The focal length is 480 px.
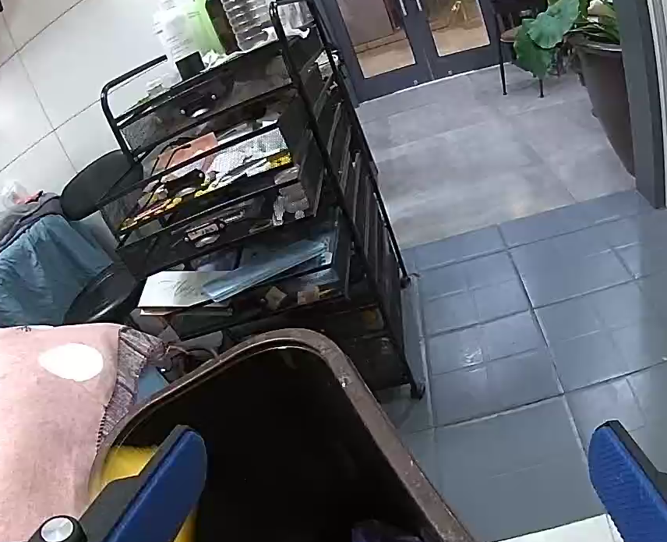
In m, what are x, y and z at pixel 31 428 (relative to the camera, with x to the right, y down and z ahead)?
(-0.246, 0.119, 0.313)

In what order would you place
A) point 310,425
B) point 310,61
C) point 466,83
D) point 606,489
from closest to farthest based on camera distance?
point 606,489 < point 310,425 < point 310,61 < point 466,83

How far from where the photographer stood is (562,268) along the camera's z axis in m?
1.257

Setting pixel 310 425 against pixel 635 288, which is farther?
pixel 635 288

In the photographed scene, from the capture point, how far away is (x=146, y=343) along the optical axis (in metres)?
0.534

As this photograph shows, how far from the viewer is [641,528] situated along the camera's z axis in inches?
2.82

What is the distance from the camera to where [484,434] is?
3.063 ft

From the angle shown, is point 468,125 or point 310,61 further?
point 468,125

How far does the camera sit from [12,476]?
0.865 ft

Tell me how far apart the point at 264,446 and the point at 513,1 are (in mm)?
3705

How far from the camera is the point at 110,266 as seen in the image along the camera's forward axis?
1.291 meters

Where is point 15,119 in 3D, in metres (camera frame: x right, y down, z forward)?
(-1.048, -0.496, 1.256)

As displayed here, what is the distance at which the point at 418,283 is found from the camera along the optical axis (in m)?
1.477

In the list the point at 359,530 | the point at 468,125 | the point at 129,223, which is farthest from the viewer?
the point at 468,125

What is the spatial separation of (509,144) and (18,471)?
2.470 m

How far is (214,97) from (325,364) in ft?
1.916

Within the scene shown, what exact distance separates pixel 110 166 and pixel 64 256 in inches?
11.03

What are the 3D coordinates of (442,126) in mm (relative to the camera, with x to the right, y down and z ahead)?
(672, -918, 2885)

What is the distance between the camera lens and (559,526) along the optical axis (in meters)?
0.696

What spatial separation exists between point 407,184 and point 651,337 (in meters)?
1.554

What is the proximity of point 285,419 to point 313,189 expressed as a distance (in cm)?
38.9

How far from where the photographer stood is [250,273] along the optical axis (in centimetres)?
78.4

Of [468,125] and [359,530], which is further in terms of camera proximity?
[468,125]
